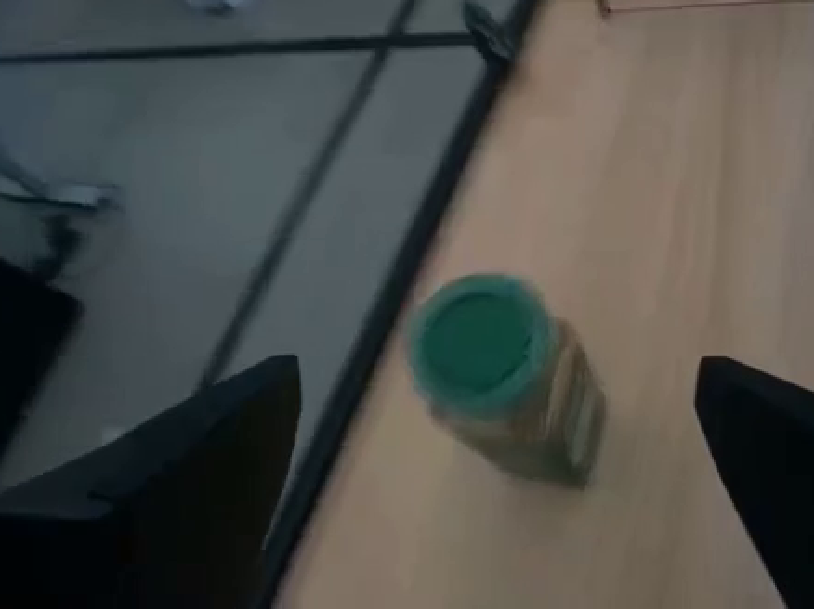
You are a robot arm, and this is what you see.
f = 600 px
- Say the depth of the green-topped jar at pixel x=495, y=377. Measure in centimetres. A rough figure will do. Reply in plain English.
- The depth of the green-topped jar at pixel x=495, y=377 is 17 centimetres.
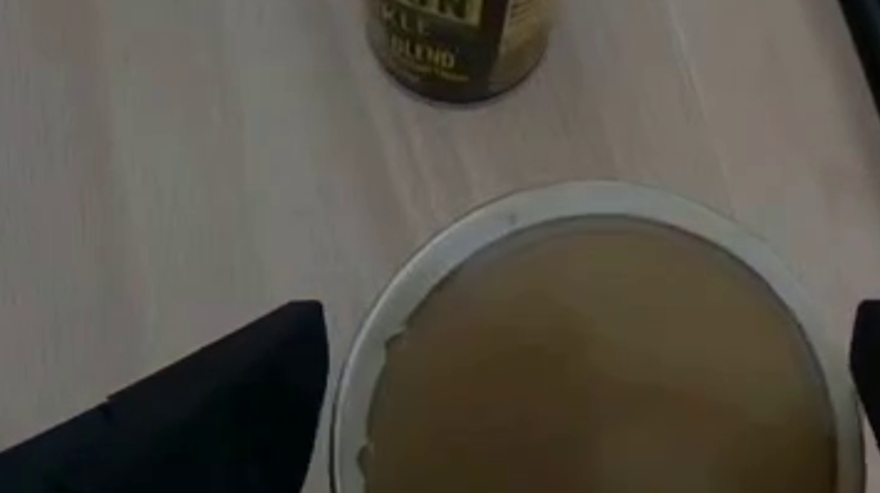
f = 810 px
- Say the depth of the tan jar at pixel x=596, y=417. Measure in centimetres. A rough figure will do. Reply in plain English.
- The depth of the tan jar at pixel x=596, y=417 is 10 centimetres.
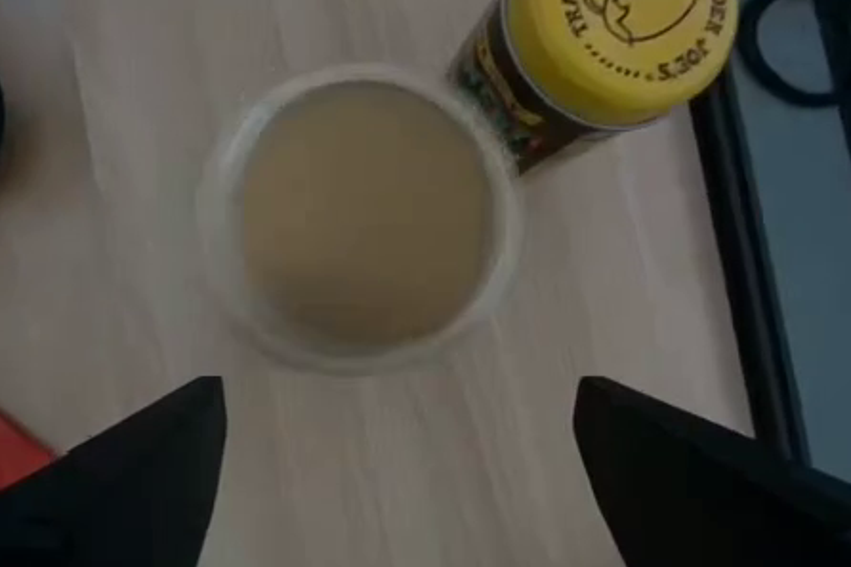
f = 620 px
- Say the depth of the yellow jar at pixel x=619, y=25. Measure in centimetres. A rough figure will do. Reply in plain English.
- The depth of the yellow jar at pixel x=619, y=25 is 13 centimetres.
